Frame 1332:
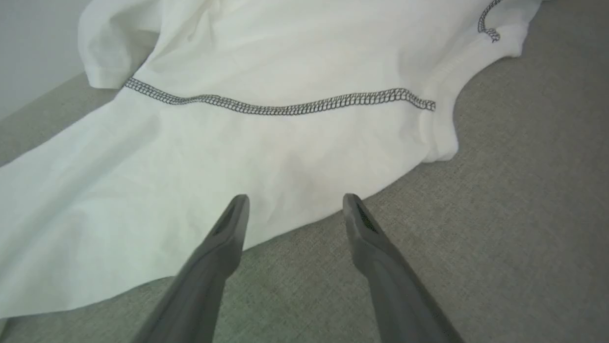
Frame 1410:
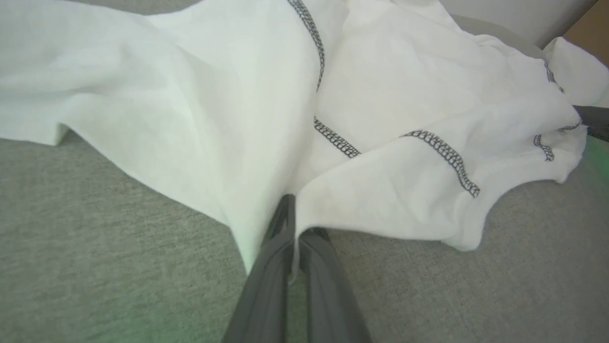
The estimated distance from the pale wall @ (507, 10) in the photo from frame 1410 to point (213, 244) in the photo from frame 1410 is 902mm.
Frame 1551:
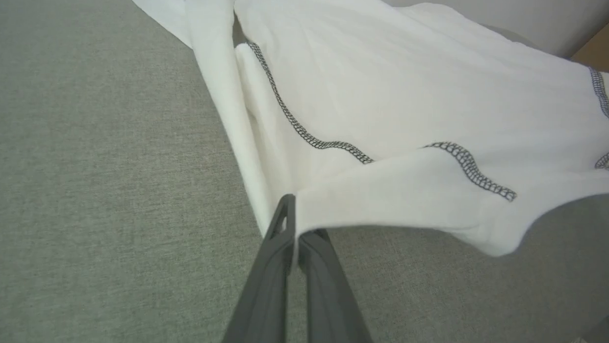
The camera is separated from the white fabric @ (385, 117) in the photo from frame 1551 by 198mm.
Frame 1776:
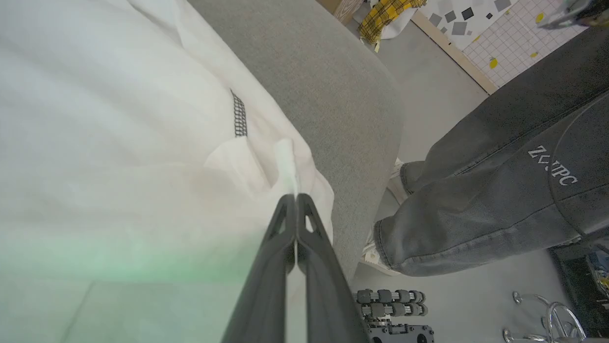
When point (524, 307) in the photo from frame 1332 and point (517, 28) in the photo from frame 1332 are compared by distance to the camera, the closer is point (524, 307) in the photo from frame 1332.
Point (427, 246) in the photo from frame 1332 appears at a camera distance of 113mm.
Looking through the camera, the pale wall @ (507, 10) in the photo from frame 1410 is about 607mm away.
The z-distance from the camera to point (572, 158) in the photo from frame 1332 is 133mm.
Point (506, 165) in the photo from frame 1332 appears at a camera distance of 130mm.
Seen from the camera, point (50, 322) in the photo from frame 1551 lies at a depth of 108mm.
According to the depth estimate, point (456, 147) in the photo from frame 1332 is 135mm from the camera.
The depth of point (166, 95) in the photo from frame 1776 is 153mm.
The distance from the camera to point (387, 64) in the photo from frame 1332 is 158mm.
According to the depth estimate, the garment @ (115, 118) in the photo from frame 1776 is 138mm from the camera.
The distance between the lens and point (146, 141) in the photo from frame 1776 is 140mm.
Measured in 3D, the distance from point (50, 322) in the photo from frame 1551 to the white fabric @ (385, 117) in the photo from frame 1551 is 238mm.
